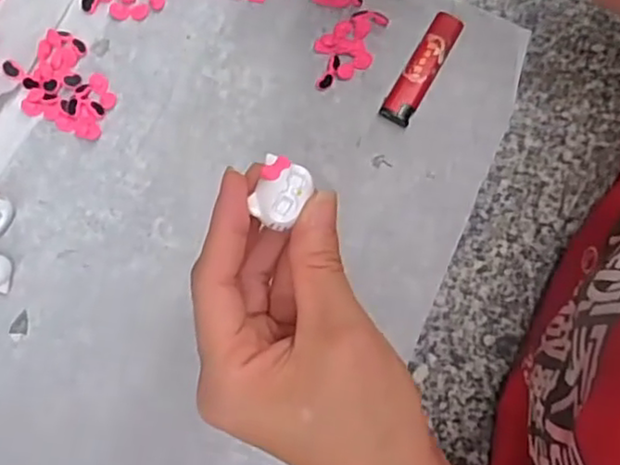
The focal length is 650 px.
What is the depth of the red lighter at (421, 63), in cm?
40.4
